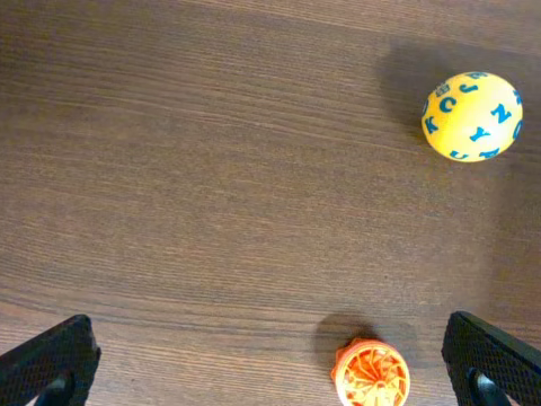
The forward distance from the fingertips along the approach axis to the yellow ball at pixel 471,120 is 176 mm.
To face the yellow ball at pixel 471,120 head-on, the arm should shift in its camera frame up.
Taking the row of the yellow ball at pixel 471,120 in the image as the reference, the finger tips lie below it.
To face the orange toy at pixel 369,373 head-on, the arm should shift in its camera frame down.
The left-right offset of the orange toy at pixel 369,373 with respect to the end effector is 65 mm to the right.
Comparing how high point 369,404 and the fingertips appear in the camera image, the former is lower.
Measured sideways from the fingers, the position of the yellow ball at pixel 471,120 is 134 mm to the right.
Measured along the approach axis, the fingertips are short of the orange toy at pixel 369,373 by 102 mm.
